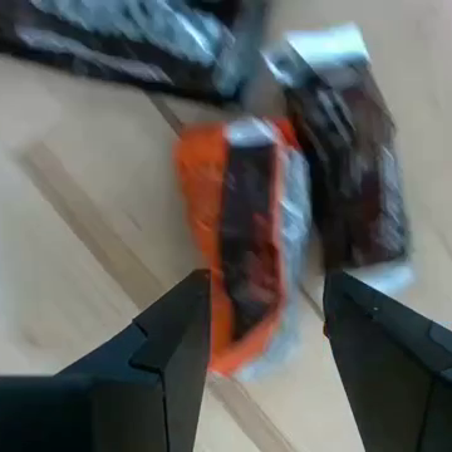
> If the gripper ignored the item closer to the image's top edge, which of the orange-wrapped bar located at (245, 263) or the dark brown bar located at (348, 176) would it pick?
the orange-wrapped bar
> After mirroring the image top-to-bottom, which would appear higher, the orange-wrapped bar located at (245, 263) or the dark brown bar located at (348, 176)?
the orange-wrapped bar
